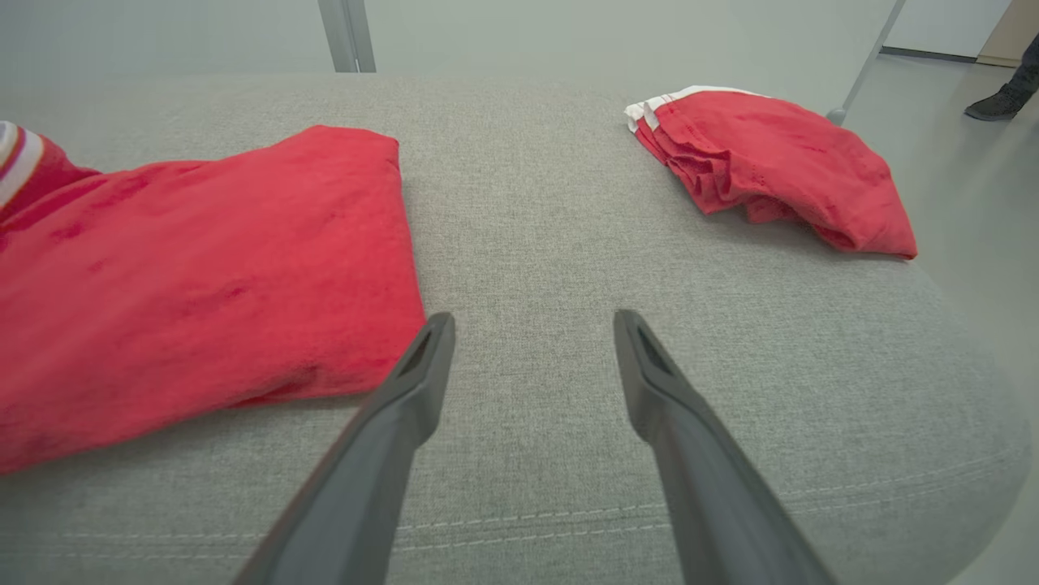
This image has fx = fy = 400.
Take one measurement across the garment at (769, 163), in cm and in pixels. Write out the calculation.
Physical size ≈ 19.5 cm
Opposite edges: (629, 125), (899, 199)
Apparent size = √((899 − 629)² + (199 − 125)²) = 280 px
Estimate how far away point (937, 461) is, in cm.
17.1
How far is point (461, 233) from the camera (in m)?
0.230
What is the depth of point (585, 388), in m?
0.177
